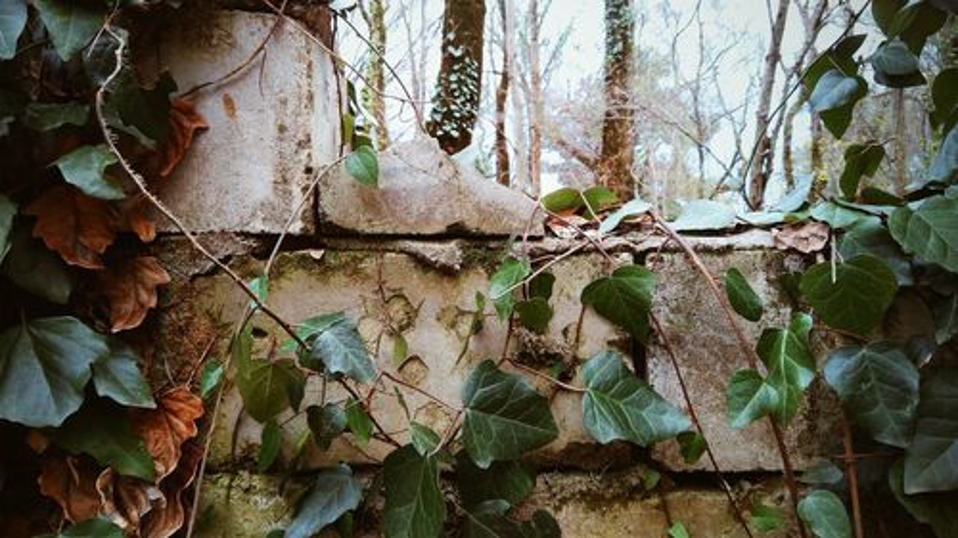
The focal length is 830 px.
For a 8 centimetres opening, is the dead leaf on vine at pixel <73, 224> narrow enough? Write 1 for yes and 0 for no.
1
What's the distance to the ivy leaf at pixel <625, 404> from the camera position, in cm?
67.2
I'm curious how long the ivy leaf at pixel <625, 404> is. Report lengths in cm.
8.9
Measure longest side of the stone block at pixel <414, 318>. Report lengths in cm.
40.3
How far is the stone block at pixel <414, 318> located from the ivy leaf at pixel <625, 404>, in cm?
19.4
